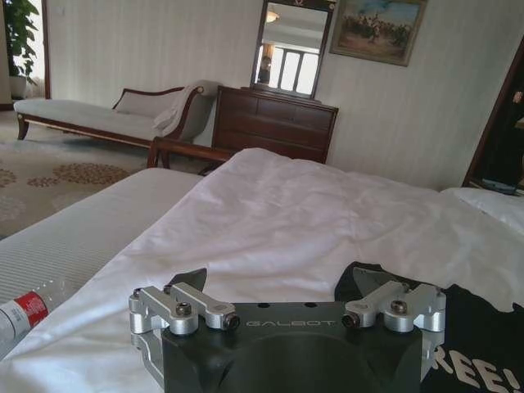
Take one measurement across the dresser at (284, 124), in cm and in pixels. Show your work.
Physical size ≈ 113.6 cm
Opposite edges: (215, 116), (331, 131)
Size in the image = √((331 - 215)² + (131 - 116)²) = 117 px
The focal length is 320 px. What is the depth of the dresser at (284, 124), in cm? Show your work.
Distance from the camera = focal length · physical size / size in the image = 320 · 113.6 / 117 = 310.7 cm
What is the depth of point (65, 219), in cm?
104.3
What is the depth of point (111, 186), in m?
1.37
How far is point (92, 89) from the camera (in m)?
3.69
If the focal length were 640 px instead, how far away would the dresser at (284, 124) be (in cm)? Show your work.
Distance from the camera = focal length · physical size / size in the image = 640 · 113.6 / 117 = 621.4 cm
